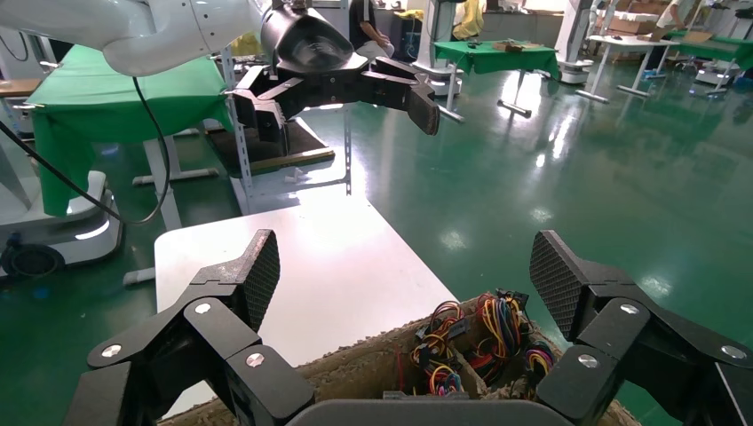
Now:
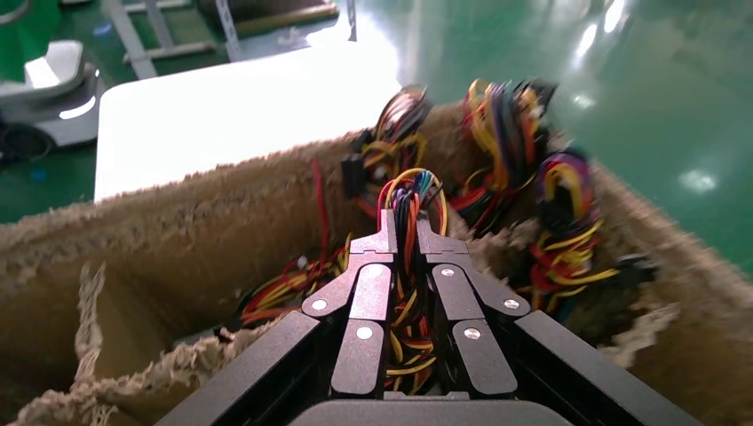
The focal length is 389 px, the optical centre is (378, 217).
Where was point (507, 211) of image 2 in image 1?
[504, 368]
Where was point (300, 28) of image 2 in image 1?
[303, 167]
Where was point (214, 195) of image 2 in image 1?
[338, 366]
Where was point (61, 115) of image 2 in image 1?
[76, 237]
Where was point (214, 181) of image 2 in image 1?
[340, 358]
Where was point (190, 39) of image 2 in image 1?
[195, 164]
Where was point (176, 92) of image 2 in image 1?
[217, 238]
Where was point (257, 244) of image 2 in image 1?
[353, 393]
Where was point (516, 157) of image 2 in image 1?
[510, 341]
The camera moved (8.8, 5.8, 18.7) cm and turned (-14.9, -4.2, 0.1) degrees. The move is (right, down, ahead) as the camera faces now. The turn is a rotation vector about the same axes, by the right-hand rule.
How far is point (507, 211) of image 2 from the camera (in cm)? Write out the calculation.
Match in image 1: (504, 368)
Lens distortion: small
Corrected for the turn = (504, 368) rotated by (14.9, 4.2, -0.1) degrees = (527, 262)
Shift in y = 262 - 211 = 51 px
Pixels from centre = 262 - 217 = 45 px
Depth = (focal length × move down - pixels from centre × move ahead) / shift = (389 × 5.8 - 45 × 18.7) / 51 = (2256.2 - 841.5) / 51 = 1414.7 / 51 = 27.7 cm
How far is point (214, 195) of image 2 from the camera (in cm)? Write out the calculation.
Match in image 1: (338, 366)
Lens distortion: small
Corrected for the turn = (338, 366) rotated by (14.9, 4.2, -0.1) degrees = (369, 258)
Shift in x = 369 - 214 = 155 px
Pixels from centre = 369 - 378 = -9 px
Depth = (focal length × move right - pixels from centre × move ahead) / shift = (389 × 8.8 - (-9) × 18.7) / 155 = (3423.2 - (-168.3)) / 155 = 3591.5 / 155 = 23.2 cm
